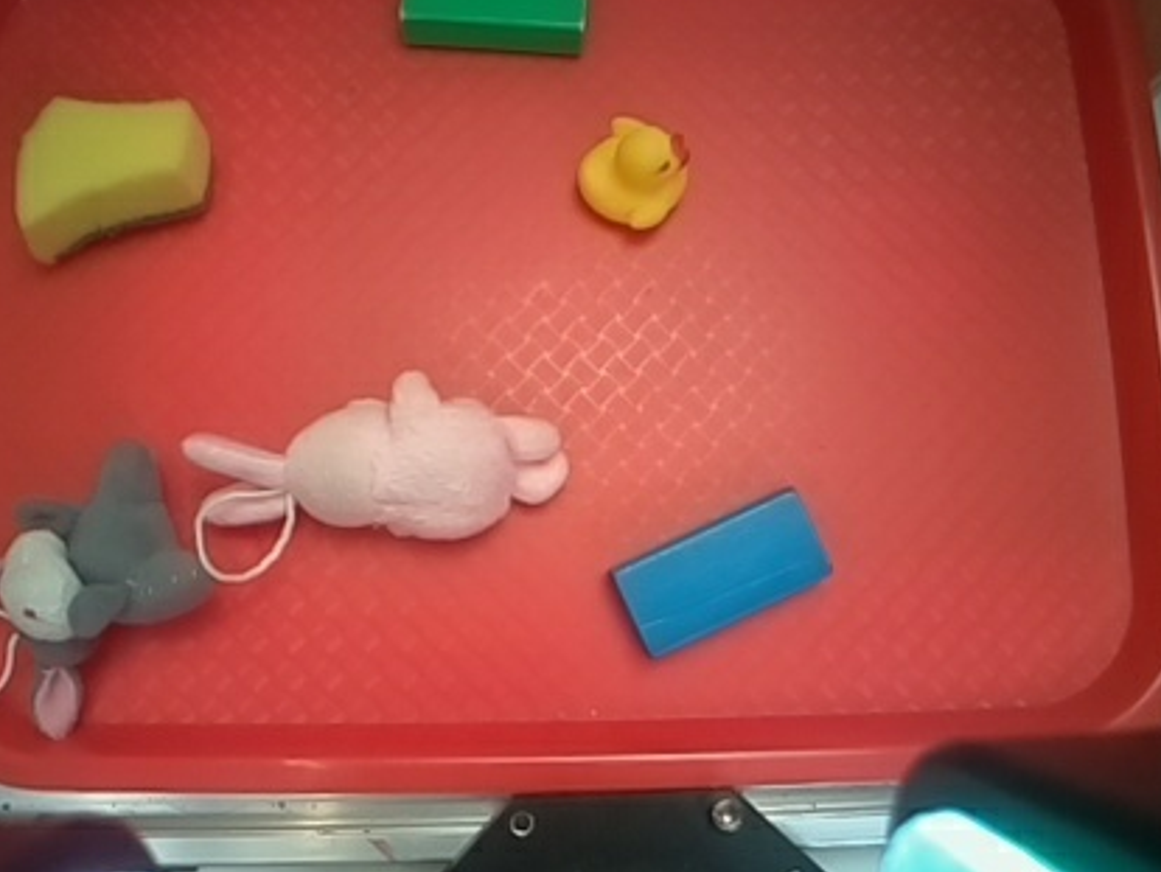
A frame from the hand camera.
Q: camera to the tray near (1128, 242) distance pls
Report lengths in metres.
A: Maybe 0.29 metres.
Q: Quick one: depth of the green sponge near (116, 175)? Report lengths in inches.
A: It's roughly 11 inches from the lens.
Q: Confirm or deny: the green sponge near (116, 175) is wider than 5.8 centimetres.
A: no
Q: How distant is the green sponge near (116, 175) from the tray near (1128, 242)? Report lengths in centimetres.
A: Estimated: 32 centimetres.
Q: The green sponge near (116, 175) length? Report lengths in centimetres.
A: Estimated 6 centimetres.
